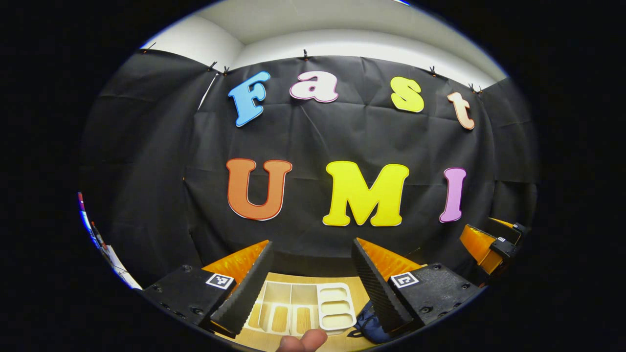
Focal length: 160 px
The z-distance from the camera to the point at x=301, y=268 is 60.9 centimeters.
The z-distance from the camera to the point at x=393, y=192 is 55.9 centimeters.
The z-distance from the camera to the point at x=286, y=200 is 60.5 centimeters.
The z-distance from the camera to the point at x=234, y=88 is 61.7 centimeters.
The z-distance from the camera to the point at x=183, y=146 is 58.2 centimeters.
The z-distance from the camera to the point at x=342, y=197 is 58.2 centimeters.
